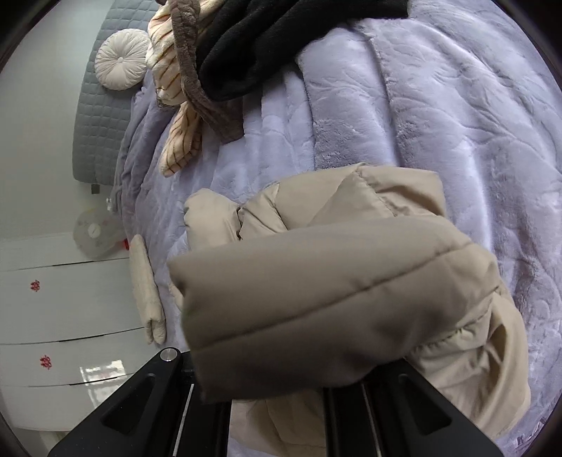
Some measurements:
Q: Estimate how far the spot at (172, 252) lies from the spot at (147, 216) in the physical scene. (in mm) No need to be exact.
A: 382
Q: Which is at less depth: the spot at (98, 228) or the spot at (172, 252)?
A: spot at (172, 252)
Q: What depth would a depth sensor at the camera report for the spot at (402, 186)? (in mm) No need to be exact.
A: 94
Q: depth check: the spot at (186, 166) vs the spot at (307, 198), which is farther
A: spot at (186, 166)
Q: The spot at (411, 160) and the spot at (147, 216): which one is nearer to the camera?
A: spot at (411, 160)
Q: Please determine how far apart the spot at (186, 166) and the spot at (411, 160) are. (in mm) No need to be exact.
A: 381
